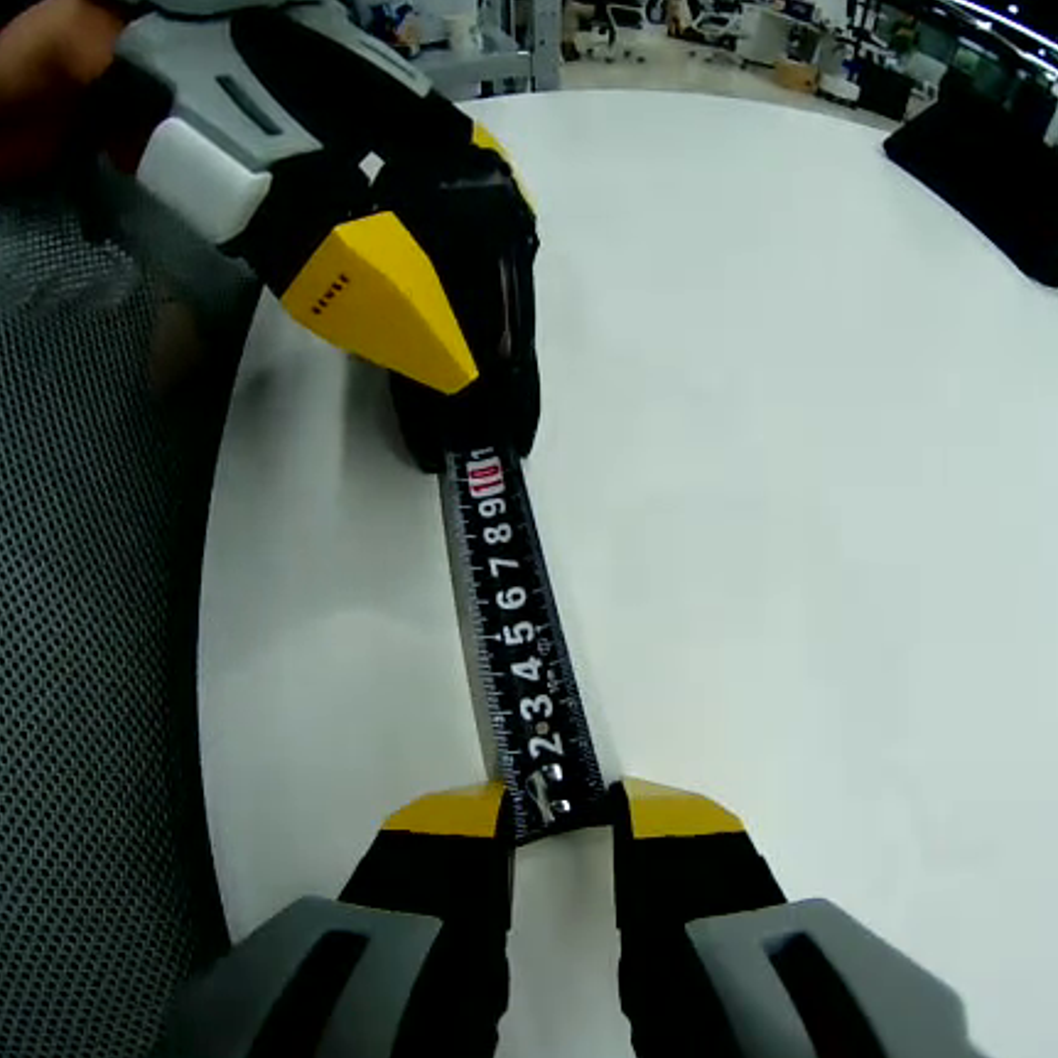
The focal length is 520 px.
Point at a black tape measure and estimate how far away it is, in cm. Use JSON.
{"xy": [536, 735], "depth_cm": 12.3}
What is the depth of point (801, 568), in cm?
15.1
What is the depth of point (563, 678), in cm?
13.0
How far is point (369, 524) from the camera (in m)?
0.161
